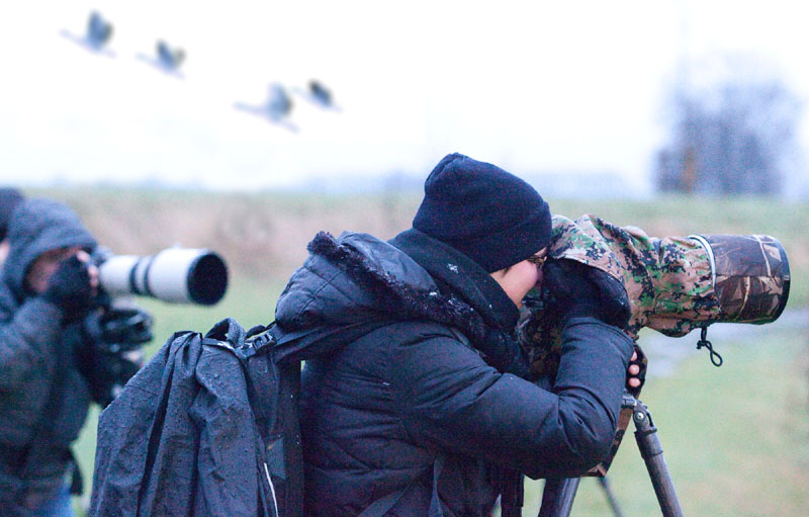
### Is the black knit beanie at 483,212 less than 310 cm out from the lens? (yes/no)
Yes

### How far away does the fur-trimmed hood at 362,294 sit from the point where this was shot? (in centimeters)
187 cm

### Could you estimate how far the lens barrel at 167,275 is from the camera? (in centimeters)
255 cm

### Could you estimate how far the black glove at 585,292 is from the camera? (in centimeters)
198 cm

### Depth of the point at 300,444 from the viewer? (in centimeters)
192 cm

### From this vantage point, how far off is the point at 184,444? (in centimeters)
186 cm

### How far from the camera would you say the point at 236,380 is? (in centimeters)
187 cm

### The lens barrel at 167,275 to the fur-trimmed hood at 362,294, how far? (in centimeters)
81 cm

